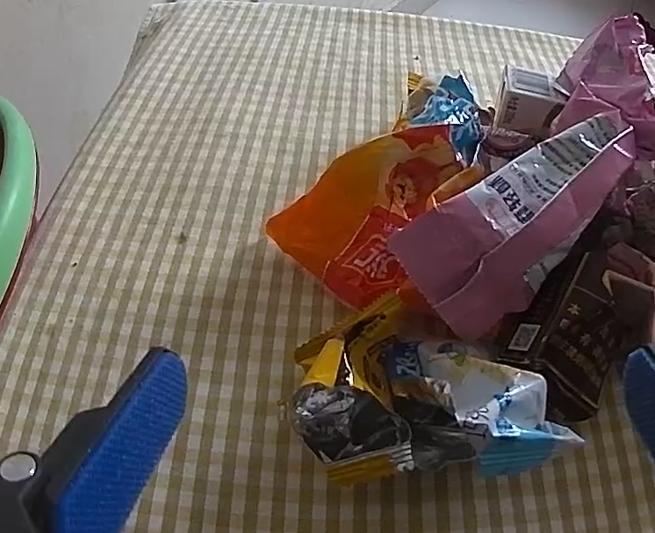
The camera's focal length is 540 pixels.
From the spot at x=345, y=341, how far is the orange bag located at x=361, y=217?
72 millimeters
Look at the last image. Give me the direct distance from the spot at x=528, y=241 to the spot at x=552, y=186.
29 millimeters
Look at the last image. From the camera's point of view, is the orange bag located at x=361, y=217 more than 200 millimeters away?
yes
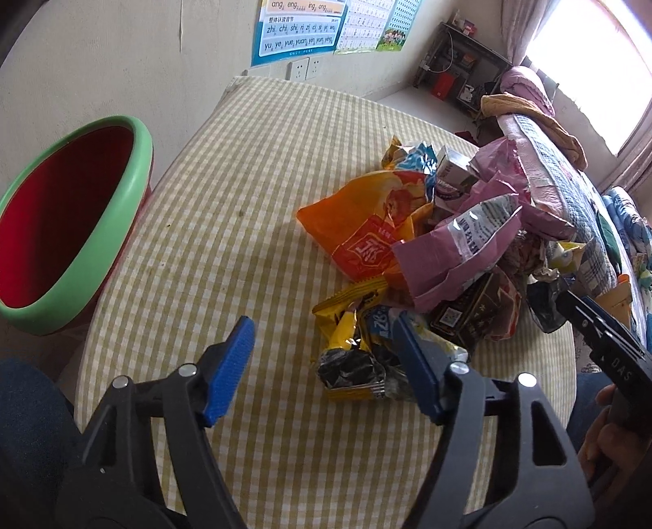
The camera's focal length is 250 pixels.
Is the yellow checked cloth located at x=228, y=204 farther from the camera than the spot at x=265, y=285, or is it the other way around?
the yellow checked cloth located at x=228, y=204
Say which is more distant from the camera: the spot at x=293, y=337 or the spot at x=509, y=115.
the spot at x=509, y=115
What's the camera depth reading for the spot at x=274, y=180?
212 millimeters
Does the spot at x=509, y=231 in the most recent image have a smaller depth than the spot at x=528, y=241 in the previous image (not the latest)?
yes
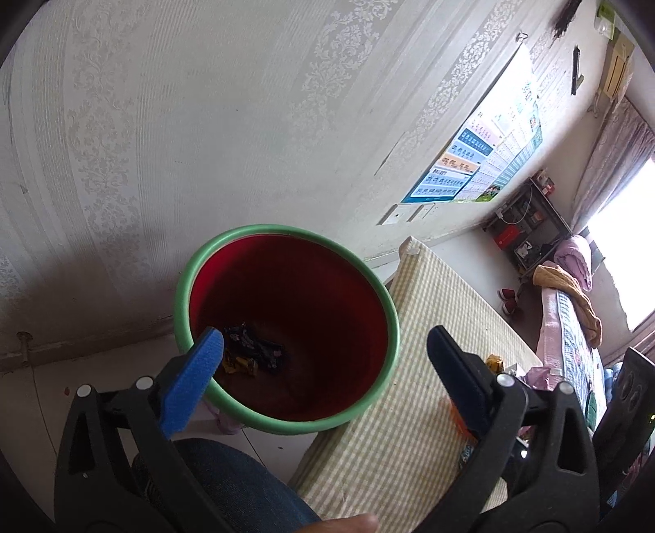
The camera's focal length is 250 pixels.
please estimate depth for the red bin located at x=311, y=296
396 millimeters
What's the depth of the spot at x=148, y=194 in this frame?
258 millimeters
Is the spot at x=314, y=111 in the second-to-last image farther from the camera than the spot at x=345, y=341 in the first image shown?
yes
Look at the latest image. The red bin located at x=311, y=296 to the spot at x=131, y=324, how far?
451 millimeters
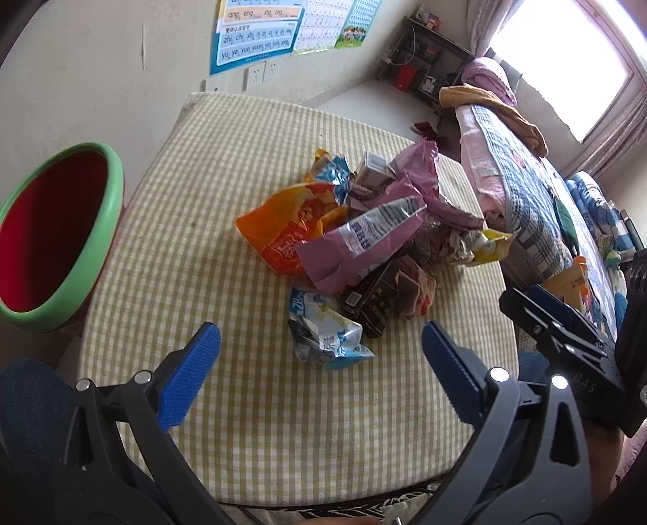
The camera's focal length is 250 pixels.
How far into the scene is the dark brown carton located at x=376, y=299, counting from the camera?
201 millimeters
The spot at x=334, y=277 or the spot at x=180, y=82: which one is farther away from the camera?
the spot at x=180, y=82
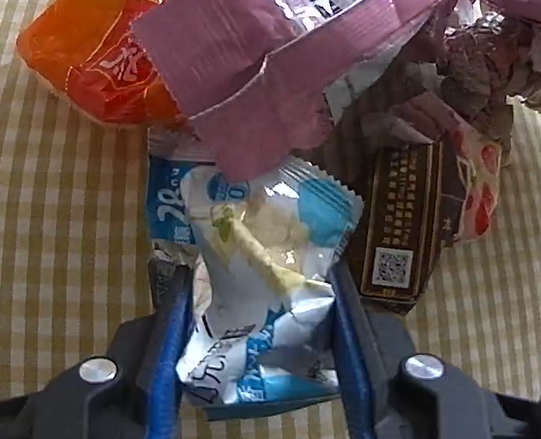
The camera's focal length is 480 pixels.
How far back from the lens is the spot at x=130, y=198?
177 millimeters
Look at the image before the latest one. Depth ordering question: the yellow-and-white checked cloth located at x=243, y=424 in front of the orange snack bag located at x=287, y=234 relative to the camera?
yes
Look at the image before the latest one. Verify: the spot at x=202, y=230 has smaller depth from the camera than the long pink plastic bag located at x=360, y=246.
no
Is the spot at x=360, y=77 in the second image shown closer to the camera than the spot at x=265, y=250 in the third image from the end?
no
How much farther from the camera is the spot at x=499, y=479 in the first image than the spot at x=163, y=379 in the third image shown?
133 millimeters
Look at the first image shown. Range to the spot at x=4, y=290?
230 millimeters
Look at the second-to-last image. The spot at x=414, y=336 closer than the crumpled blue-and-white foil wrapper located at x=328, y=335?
no
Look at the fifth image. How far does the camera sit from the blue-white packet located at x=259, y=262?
115 millimeters
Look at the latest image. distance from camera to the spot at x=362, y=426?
74 millimeters
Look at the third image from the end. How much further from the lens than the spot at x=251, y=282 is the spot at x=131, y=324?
72 millimeters
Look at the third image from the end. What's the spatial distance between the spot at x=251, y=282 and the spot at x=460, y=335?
366 millimeters
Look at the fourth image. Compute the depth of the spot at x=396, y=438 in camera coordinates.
183 millimeters
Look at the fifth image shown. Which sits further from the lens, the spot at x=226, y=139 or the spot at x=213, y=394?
the spot at x=226, y=139
